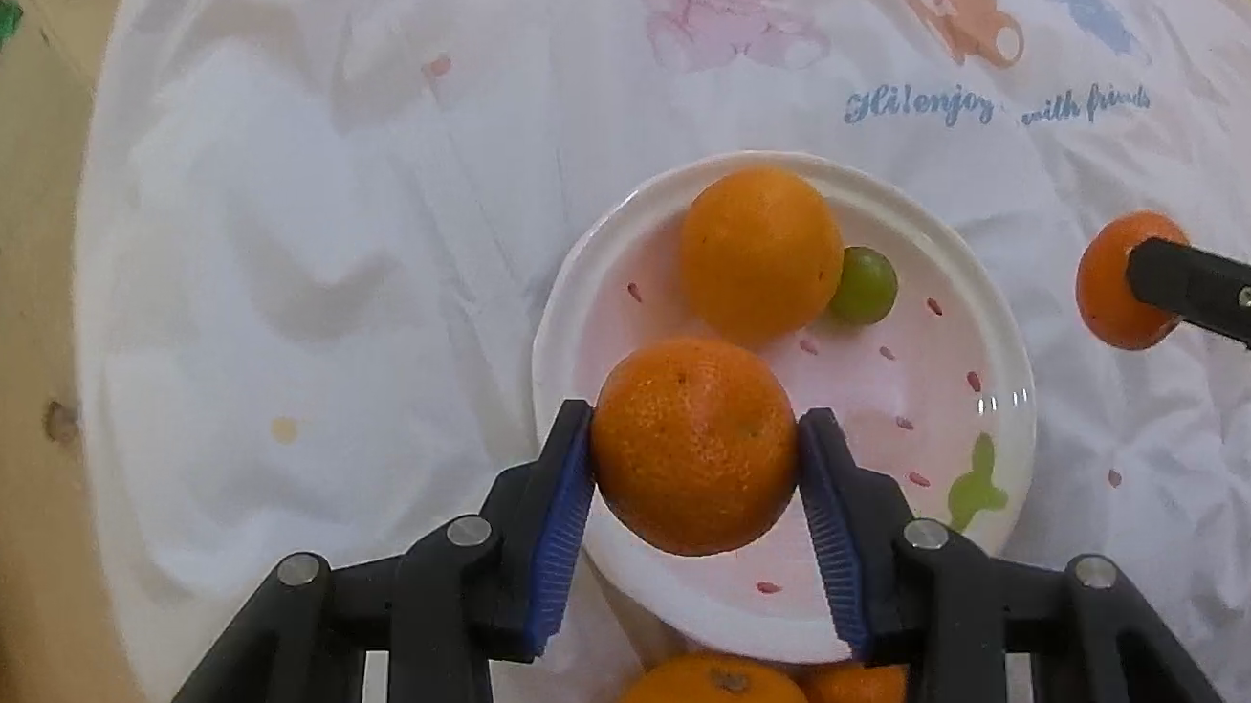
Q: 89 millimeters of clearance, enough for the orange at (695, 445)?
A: yes
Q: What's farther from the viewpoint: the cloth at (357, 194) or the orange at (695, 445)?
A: the cloth
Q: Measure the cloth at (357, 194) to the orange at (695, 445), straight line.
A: 0.186 meters
